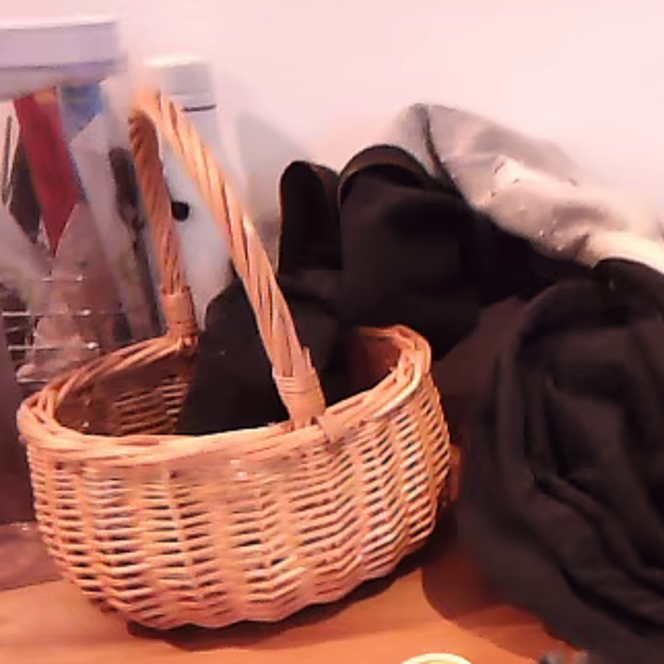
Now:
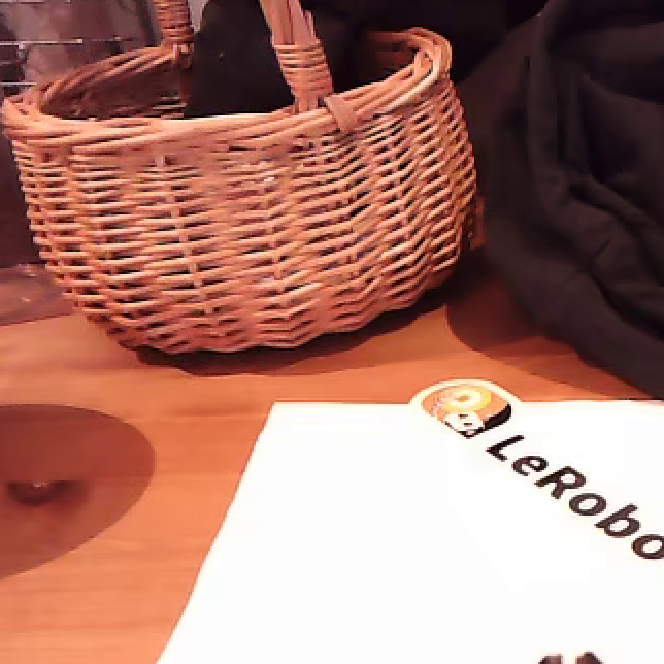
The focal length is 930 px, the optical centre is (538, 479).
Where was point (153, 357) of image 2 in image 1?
[144, 632]
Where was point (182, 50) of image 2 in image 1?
[186, 342]
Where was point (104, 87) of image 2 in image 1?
[112, 377]
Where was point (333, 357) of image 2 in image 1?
[313, 627]
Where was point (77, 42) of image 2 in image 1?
[84, 313]
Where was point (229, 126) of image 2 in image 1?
[231, 444]
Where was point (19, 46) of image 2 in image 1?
[31, 315]
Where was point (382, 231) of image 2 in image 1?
[364, 518]
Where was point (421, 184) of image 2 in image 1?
[401, 473]
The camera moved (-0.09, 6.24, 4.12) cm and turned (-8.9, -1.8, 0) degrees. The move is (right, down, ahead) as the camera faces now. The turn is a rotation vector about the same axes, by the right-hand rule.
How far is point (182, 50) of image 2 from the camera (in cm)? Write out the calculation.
Match in image 1: (186, 342)
Lens distortion: small
Without the rotation = (186, 342) rotated by (8.9, 1.8, 0) degrees = (207, 192)
Disparity in y = 192 − 50 = 142 px
Pixels from centre = 192 − 479 = -287 px
Depth = (focal length × move down − pixels from centre × move ahead) / disparity = (930 × 6.24 − (-287) × 4.12) / 142 = (5803.2 − (-1182.44)) / 142 = 6985.64 / 142 = 49.2 cm
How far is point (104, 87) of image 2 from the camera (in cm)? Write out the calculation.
Match in image 1: (112, 377)
Lens distortion: small
Without the rotation = (112, 377) rotated by (8.9, 1.8, 0) degrees = (135, 230)
Disparity in y = 230 − 87 = 143 px
Pixels from centre = 230 − 479 = -249 px
Depth = (focal length × move down − pixels from centre × move ahead) / disparity = (930 × 6.24 − (-249) × 4.12) / 143 = (5803.2 − (-1025.88)) / 143 = 6829.08 / 143 = 47.8 cm
